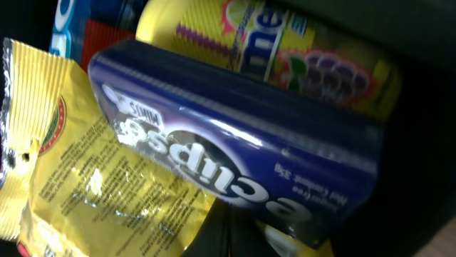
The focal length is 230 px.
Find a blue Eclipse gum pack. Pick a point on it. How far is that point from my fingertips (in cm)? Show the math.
Where the fingertips would meet: at (225, 212), depth ≈ 9.5 cm
Blue Eclipse gum pack: at (269, 148), depth ≈ 5.1 cm
Forward = object depth − fingertip depth = 5.1 − 9.5 = -4.4 cm
Right of the fingertips ≈ 1.0 cm
Down from the fingertips ≈ -3.0 cm
Straight-line distance = √(forward² + right² + down²) = √((-4.4)² + 1.0² + (-3.0)²) = 5.4 cm
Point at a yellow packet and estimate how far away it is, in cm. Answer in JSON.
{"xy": [111, 207], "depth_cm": 9.5}
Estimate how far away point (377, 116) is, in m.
0.064
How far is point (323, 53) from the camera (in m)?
0.066
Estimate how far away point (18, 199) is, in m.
0.125
